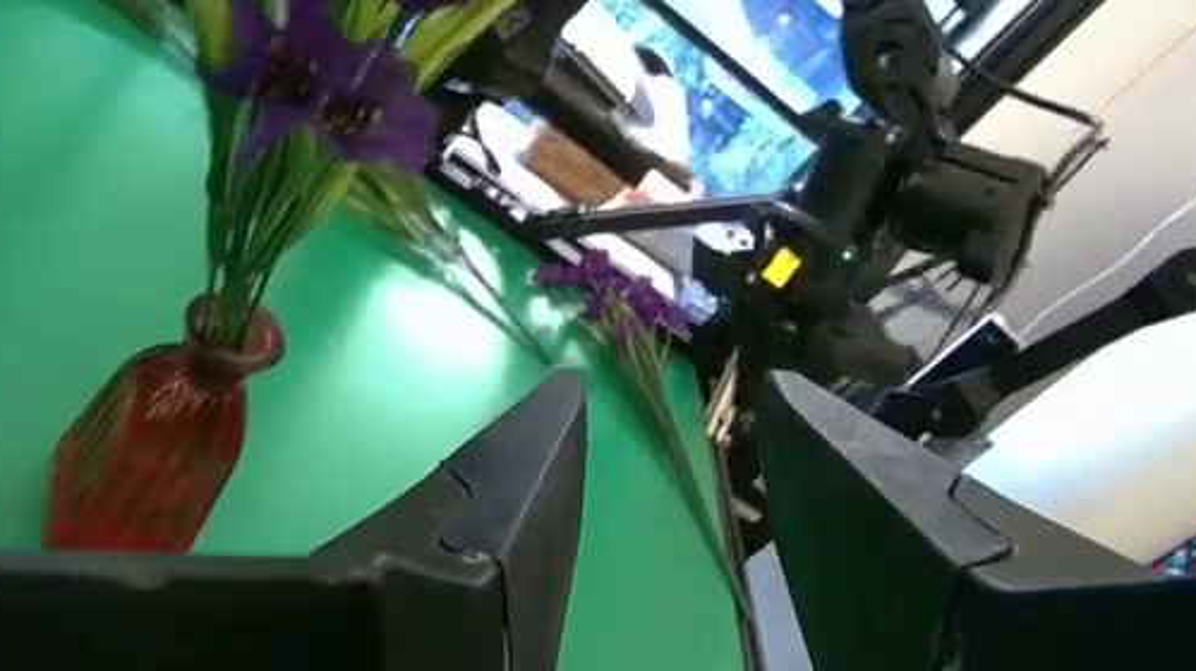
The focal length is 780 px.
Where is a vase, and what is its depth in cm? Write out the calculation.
Location: (149, 449)
Edge pixels: (96, 396), (231, 469)
Size in the image = sqrt((231 - 96)**2 + (469 - 396)**2) = 153 px
Physical size ~ 5.8 cm
Depth = focal length * physical size / size in the image = 780 * 5.8 / 153 = 29.6 cm
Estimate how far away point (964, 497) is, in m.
0.067
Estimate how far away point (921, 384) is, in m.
0.846
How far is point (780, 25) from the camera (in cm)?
330.9
